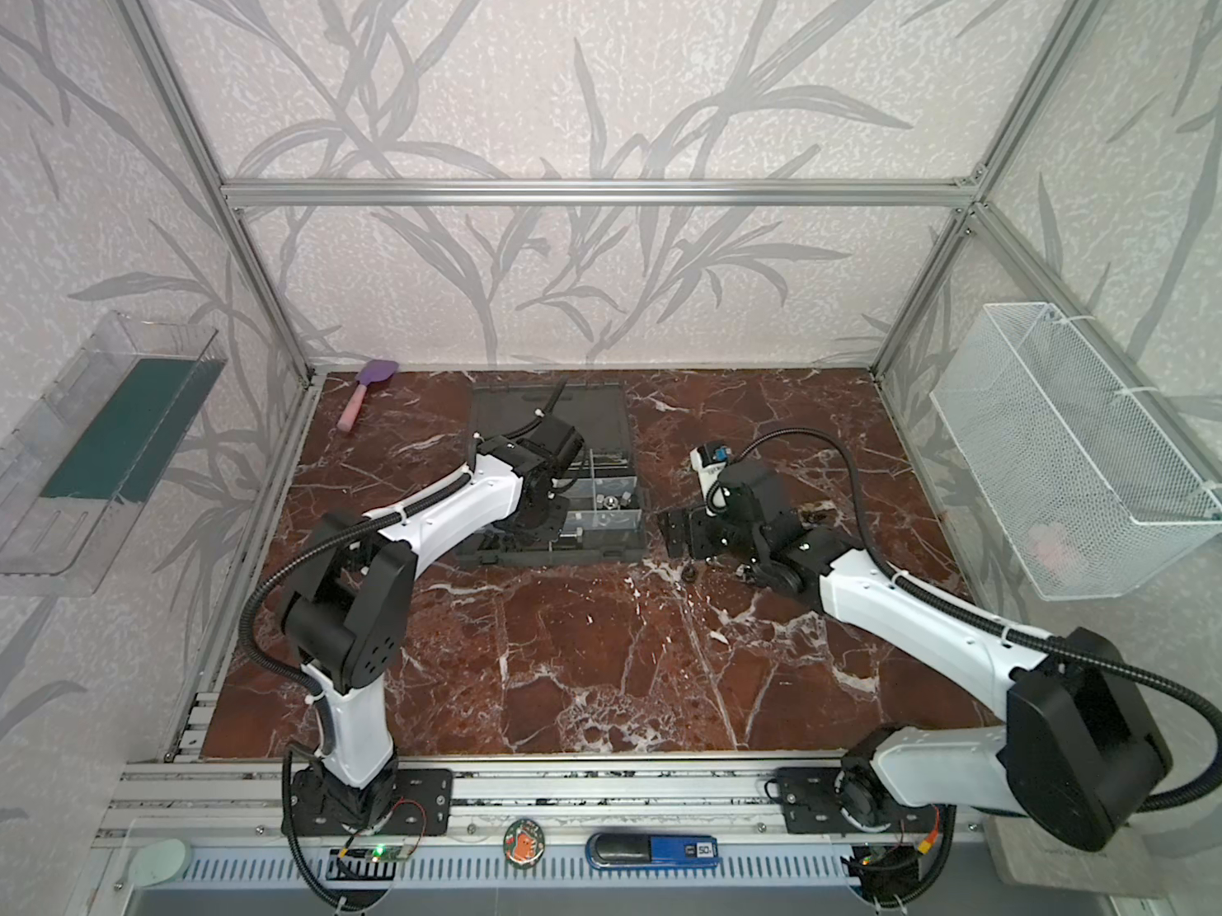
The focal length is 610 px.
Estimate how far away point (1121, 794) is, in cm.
42.4
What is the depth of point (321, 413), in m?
1.17
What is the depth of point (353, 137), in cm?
91.5
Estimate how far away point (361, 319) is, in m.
1.19
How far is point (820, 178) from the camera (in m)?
0.98
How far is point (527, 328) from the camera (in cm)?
121.3
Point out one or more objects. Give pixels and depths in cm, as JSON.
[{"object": "white wire mesh basket", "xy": [1120, 512], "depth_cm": 60.9}, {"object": "aluminium frame crossbar", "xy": [911, 194], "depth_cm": 96.5}, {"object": "blue black usb device", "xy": [612, 848], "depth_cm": 67.3}, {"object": "purple pink brush", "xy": [378, 368], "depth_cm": 125.5}, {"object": "round orange badge", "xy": [525, 839], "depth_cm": 72.4}]
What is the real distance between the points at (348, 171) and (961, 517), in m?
1.18
